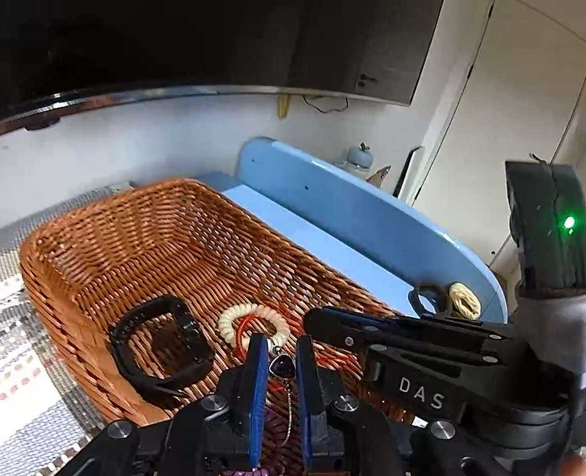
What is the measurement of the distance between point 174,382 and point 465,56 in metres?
2.237

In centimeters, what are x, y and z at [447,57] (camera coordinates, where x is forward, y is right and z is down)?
(135.3, 85.2, -101.2)

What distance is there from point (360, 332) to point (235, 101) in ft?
1.279

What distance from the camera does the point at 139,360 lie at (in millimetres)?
188

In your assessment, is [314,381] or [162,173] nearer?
[314,381]

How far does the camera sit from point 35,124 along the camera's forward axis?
13.6cm

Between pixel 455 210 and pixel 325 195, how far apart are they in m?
2.199

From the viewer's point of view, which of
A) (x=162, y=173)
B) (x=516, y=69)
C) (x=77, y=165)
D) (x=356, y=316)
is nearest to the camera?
(x=356, y=316)

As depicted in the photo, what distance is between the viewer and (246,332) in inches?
8.71

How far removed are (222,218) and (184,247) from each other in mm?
54

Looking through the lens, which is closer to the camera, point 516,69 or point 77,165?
point 77,165

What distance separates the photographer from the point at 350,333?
0.153 meters

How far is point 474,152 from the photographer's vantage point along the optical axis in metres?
1.926

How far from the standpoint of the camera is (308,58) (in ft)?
1.102

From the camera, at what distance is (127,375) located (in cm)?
15.8

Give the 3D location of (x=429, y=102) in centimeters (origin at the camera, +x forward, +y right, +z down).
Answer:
(152.4, 76.8, -78.0)

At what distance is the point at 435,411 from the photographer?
8.6 centimetres

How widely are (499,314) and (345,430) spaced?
0.339 metres

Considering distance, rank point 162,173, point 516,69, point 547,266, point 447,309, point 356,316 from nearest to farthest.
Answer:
point 547,266 < point 356,316 < point 447,309 < point 162,173 < point 516,69

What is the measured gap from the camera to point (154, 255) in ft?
0.926

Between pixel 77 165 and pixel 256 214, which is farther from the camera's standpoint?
pixel 256 214

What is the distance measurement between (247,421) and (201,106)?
1.295 ft

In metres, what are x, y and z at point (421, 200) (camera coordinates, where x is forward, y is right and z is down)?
(2.349, 1.029, -0.311)
